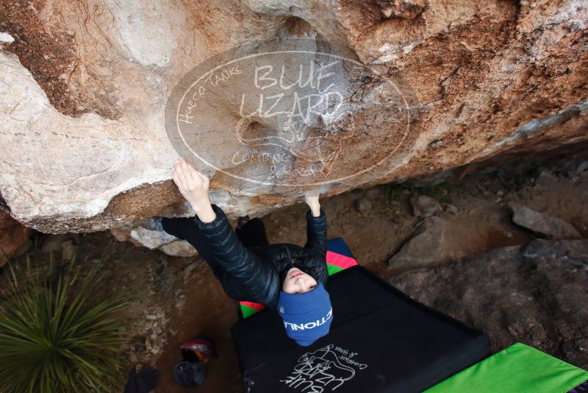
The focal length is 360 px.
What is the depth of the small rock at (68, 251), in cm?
333.4
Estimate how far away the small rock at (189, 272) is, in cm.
327.1
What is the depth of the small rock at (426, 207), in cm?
352.5
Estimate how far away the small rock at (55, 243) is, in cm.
335.0
